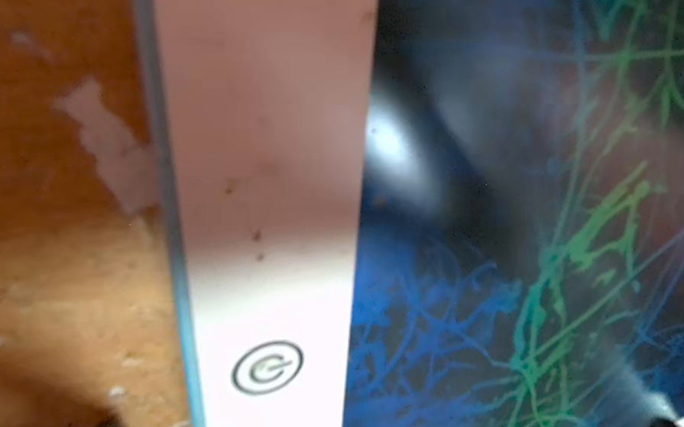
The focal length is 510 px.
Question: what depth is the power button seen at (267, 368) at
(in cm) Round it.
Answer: 10

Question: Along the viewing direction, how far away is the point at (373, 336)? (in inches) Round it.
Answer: 4

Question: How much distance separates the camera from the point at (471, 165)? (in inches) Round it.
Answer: 3

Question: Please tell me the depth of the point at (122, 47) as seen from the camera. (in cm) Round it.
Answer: 6

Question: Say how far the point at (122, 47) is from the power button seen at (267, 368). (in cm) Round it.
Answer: 6

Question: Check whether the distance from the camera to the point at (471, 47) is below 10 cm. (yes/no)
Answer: yes

